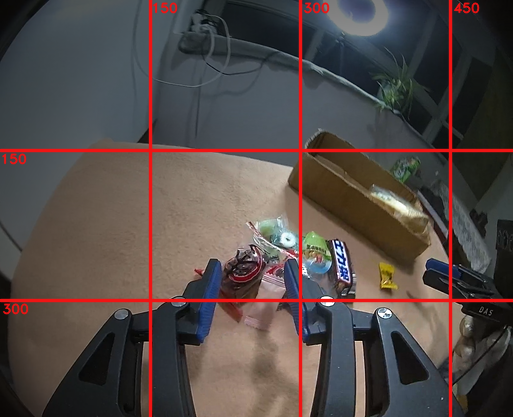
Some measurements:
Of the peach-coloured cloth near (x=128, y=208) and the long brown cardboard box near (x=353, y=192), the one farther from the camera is the long brown cardboard box.
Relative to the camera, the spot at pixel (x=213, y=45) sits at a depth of 0.421m.
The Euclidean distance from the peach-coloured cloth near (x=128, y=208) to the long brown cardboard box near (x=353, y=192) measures 0.271m.
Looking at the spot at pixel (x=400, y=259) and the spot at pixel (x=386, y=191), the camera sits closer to the spot at pixel (x=400, y=259).
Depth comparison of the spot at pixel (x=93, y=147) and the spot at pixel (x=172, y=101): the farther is the spot at pixel (x=172, y=101).
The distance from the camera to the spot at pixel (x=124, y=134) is 0.371m.
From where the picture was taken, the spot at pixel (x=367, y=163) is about 0.350m away.
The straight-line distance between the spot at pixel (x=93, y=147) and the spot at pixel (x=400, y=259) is 0.529m.
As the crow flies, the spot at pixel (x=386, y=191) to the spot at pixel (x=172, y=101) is 0.671m.
